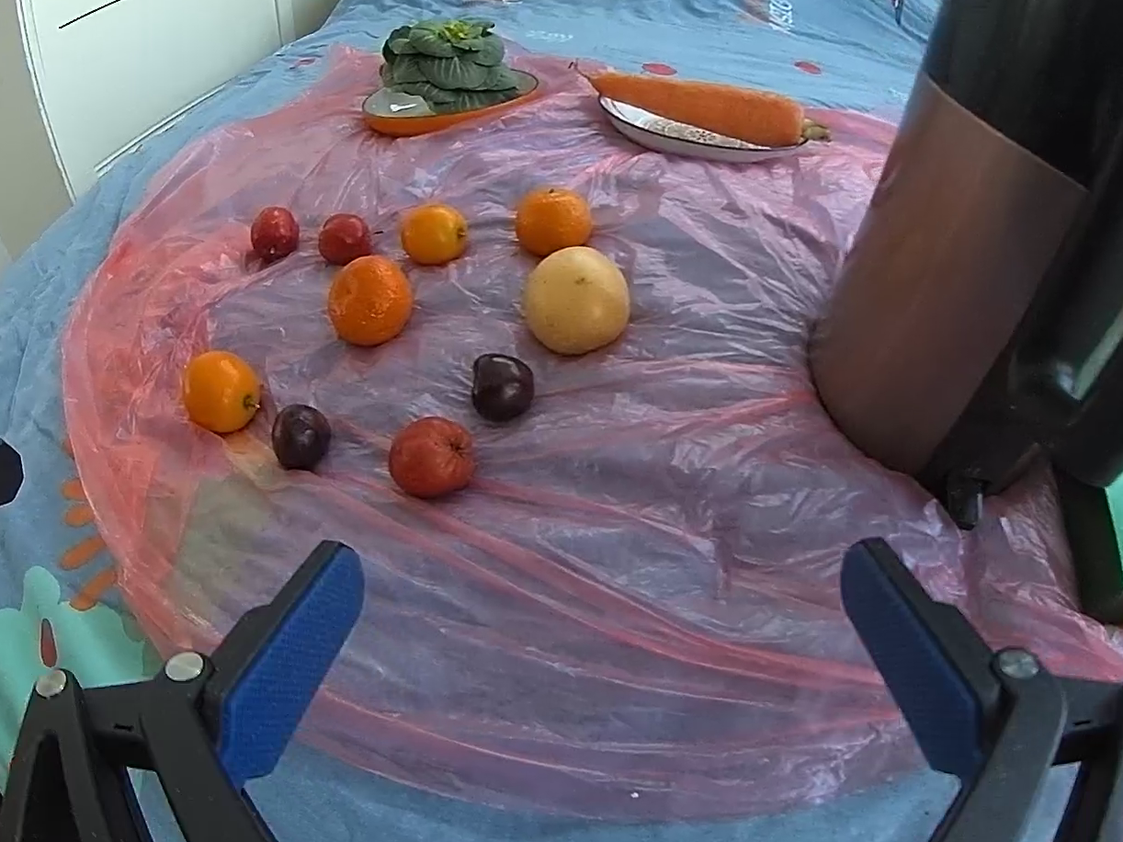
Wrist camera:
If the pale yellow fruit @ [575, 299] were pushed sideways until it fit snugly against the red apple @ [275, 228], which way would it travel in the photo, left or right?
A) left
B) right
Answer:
A
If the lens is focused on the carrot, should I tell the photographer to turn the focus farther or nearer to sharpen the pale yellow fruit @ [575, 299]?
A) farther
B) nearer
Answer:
B
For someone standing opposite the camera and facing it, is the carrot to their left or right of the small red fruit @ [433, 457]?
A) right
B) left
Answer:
B
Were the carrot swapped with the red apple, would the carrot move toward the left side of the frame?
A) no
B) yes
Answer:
B
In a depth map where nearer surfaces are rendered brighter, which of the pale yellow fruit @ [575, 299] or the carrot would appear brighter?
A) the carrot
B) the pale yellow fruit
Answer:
B
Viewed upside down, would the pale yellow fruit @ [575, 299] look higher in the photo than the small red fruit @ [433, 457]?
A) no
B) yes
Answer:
A
